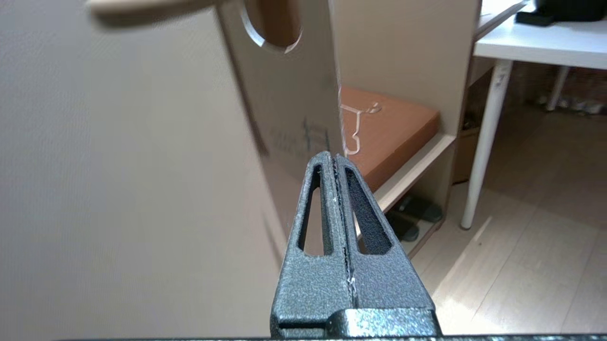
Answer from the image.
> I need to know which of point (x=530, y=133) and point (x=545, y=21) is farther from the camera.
point (x=530, y=133)
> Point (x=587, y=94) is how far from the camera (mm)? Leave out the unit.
1565
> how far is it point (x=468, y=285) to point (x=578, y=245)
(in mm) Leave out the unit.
445
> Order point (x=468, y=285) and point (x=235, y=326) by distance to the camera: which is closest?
point (x=235, y=326)
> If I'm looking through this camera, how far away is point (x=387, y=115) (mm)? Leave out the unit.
988
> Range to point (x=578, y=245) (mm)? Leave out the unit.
1093
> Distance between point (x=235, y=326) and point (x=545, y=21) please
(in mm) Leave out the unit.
1015
